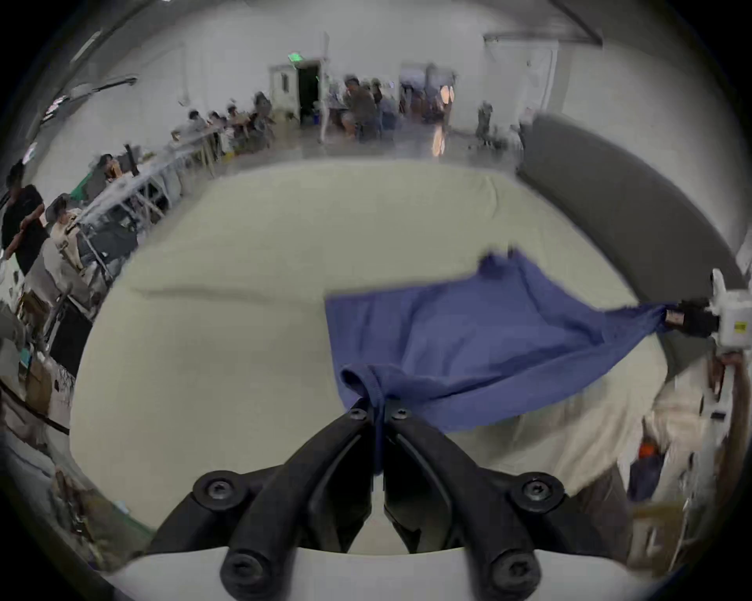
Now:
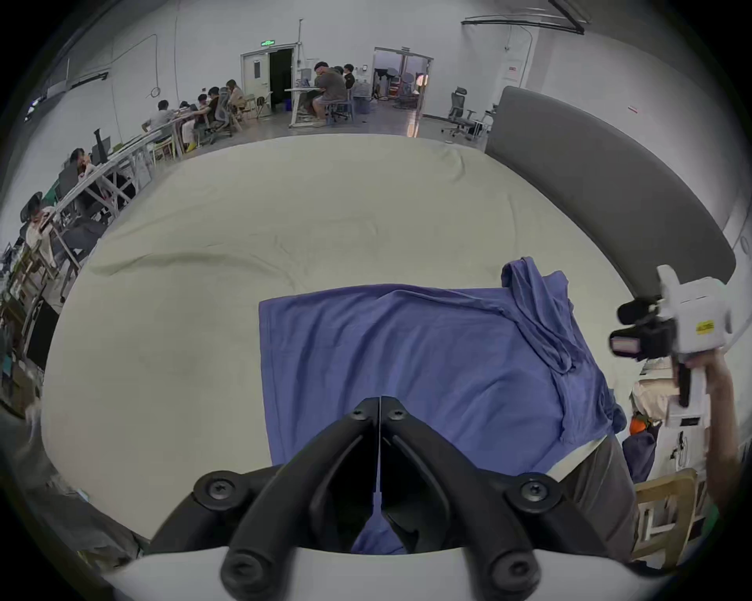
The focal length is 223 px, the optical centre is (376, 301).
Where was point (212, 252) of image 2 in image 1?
[263, 291]
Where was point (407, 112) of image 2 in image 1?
[433, 126]
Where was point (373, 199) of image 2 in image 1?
[416, 241]
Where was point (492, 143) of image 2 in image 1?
[523, 168]
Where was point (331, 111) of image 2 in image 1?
[359, 126]
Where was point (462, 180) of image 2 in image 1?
[497, 216]
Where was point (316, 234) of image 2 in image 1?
[366, 281]
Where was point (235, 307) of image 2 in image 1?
[294, 353]
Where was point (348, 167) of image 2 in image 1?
[388, 201]
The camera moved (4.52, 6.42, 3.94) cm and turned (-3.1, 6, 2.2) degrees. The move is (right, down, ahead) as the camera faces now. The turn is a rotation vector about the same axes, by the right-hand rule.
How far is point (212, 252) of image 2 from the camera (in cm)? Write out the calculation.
In image 1: (263, 291)
Lens distortion: too large to triangulate
Depth by eye ~ 35.7 cm
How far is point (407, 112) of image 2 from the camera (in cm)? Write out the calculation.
In image 1: (433, 126)
Lens distortion: too large to triangulate
Depth by eye ~ 521.0 cm
